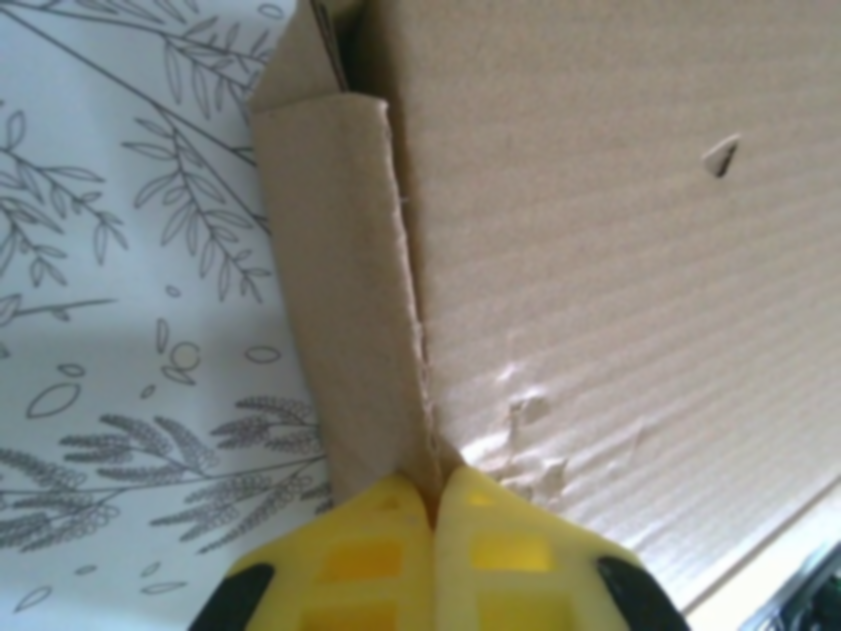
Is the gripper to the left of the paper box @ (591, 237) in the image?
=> yes
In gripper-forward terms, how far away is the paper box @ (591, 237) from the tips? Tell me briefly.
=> 0.027 m ahead.
